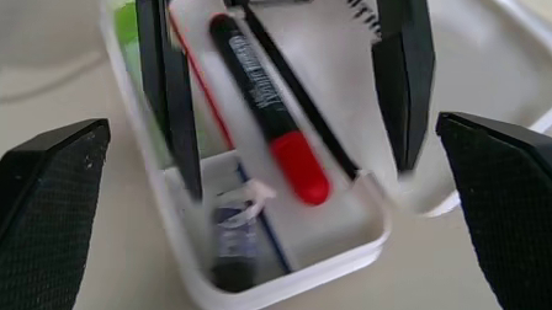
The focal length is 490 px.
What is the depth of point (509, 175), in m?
0.076
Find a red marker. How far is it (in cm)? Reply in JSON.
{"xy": [291, 151], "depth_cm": 22.9}
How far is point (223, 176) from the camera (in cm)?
23.2
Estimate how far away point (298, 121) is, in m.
0.252
